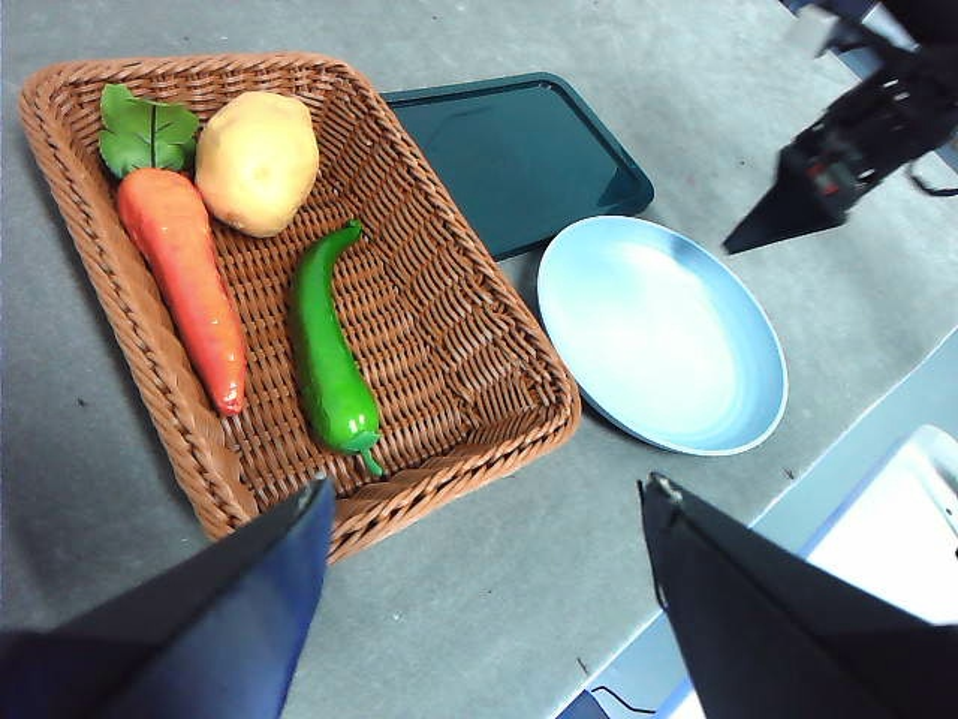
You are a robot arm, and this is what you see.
Query: If you covered the half of the photo that does show the plate at [669, 348], which half would stay visible, right or left?
(A) right (B) left
Result: (B) left
Query: If you stuck a marker halfway between the orange-red carrot and the dark-green pepper at [340, 408], which side of the marker would the dark-green pepper at [340, 408] be on, left or right?
(A) right (B) left
Result: (A) right
Query: Were the yellow-brown potato exchanged with an item placed at the very middle of the picture, in which direction, right or left, would the item be carried?
(A) right (B) left
Result: (B) left
Query: A caption banner slides in from one edge of the photo. From which edge, bottom or top, must it come to cover the dark-green pepper at [340, 408] before the orange-red carrot?
(A) bottom (B) top
Result: (A) bottom
